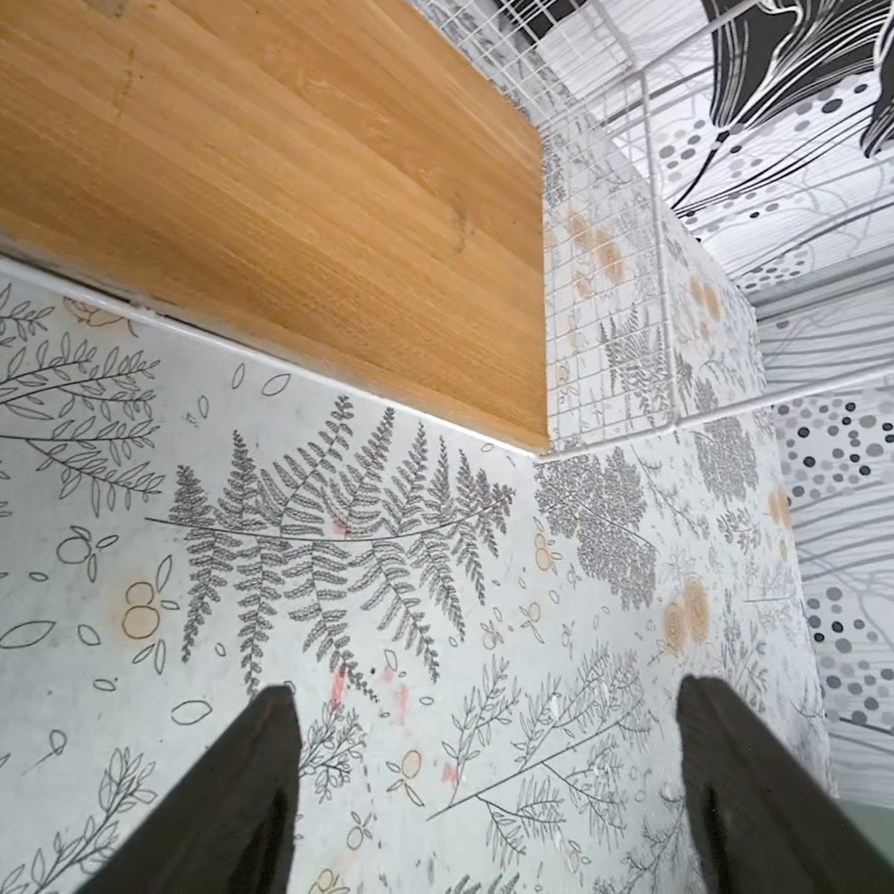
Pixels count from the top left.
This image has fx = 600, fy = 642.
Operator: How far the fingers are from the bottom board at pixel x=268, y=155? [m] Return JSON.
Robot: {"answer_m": 0.179}
